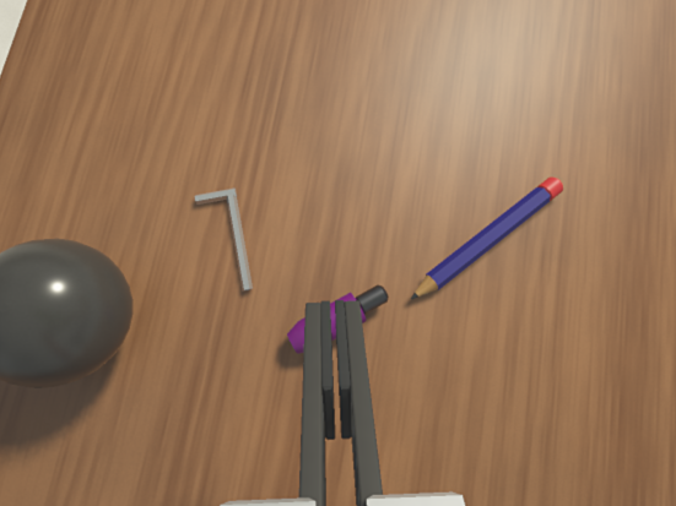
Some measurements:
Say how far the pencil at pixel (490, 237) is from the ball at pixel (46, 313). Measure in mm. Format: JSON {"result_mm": 180}
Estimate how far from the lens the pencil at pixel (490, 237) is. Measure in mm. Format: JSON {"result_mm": 207}
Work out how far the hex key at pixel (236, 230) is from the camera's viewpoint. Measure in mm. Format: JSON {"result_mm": 204}
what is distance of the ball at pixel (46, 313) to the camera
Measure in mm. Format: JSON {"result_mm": 145}
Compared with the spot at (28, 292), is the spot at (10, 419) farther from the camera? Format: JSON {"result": true}
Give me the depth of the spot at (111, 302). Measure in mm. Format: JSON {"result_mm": 162}
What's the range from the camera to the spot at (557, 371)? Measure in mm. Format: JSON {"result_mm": 207}
